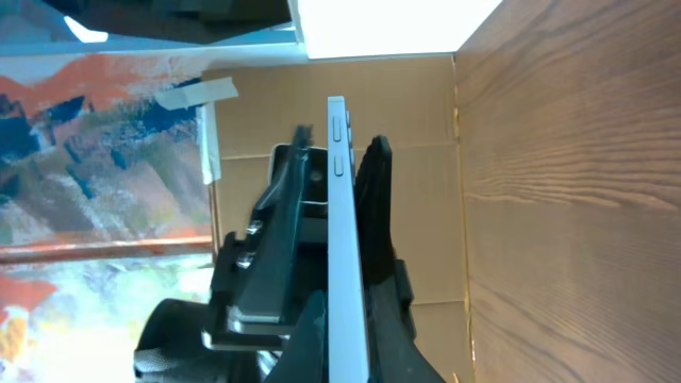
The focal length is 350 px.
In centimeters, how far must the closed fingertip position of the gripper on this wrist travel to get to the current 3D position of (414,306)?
79.8

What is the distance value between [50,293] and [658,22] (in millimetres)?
1200

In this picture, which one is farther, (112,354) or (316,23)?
(112,354)

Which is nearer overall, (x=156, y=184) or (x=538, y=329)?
(x=538, y=329)

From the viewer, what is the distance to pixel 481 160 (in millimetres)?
710

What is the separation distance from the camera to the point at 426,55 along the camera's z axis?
819mm

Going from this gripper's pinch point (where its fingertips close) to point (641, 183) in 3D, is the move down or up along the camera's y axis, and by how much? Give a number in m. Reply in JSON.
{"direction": "up", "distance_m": 0.041}

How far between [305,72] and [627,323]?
0.728m

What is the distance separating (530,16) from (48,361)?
49.60 inches

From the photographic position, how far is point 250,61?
2.675 feet

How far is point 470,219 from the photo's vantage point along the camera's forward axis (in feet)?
2.554

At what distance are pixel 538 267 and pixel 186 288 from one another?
0.754m

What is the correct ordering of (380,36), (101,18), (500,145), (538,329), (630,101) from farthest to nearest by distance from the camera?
(101,18)
(380,36)
(500,145)
(538,329)
(630,101)

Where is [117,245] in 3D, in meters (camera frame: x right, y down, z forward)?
(-0.535, 0.135, 0.834)

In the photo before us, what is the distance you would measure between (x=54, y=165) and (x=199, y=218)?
374mm

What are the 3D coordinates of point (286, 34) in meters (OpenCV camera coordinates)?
(-0.115, -0.354, 0.784)

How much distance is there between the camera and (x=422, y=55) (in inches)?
32.22

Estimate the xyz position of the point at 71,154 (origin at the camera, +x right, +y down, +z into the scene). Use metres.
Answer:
(-0.642, -0.085, 0.827)

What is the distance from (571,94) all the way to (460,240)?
1.499 feet

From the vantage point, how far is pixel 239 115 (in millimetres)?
824

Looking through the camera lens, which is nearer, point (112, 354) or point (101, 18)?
point (101, 18)

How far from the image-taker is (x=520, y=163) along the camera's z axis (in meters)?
0.563

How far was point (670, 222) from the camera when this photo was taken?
32.0 centimetres

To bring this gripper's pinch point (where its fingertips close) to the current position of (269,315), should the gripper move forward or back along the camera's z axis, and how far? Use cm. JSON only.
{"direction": "forward", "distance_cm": 4.4}

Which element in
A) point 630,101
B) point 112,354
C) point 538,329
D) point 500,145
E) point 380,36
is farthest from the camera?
point 112,354

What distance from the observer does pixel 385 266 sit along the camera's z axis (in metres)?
0.136

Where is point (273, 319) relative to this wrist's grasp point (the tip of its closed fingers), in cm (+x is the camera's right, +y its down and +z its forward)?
(-2.5, 1.8, 4.5)
